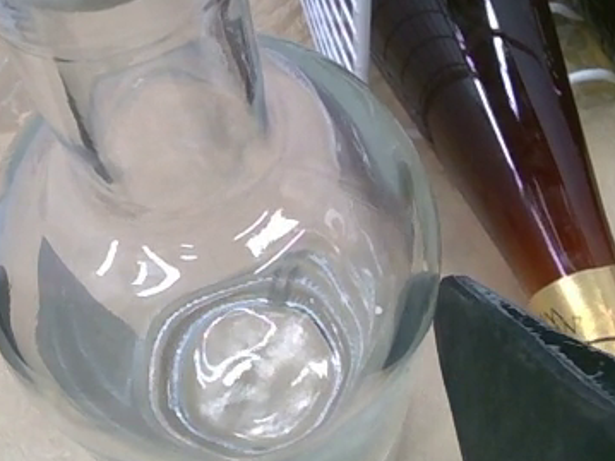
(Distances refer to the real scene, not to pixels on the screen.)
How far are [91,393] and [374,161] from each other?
6.4cm

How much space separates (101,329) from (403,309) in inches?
2.09

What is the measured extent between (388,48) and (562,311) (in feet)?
0.366

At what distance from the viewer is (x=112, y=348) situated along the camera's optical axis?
127 mm

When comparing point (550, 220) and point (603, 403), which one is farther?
point (550, 220)

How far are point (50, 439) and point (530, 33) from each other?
222mm

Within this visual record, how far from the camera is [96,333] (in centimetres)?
12.7

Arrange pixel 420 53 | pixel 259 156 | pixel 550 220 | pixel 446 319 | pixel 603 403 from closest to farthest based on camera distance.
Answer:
1. pixel 603 403
2. pixel 259 156
3. pixel 446 319
4. pixel 550 220
5. pixel 420 53

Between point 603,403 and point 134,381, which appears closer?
point 603,403

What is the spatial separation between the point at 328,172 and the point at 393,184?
0.013m

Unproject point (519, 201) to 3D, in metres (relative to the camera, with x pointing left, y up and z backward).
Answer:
(-0.067, 0.010, -0.241)

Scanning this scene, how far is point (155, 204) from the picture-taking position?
11.8cm

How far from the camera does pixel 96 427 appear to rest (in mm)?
129

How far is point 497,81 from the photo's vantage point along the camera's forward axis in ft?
0.823

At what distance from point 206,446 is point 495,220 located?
0.149m

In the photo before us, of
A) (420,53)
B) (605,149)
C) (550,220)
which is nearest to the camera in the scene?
(550,220)

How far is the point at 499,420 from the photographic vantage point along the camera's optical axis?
0.116 metres

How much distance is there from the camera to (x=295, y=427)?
13.0 centimetres

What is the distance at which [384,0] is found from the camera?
27.3 cm

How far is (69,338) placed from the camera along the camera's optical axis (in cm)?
12.7

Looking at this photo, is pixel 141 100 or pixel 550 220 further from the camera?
pixel 550 220

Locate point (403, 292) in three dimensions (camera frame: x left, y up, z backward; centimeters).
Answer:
(-1.7, -1.1, -13.5)

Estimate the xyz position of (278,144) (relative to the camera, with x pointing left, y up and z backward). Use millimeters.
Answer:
(5, 15, -126)
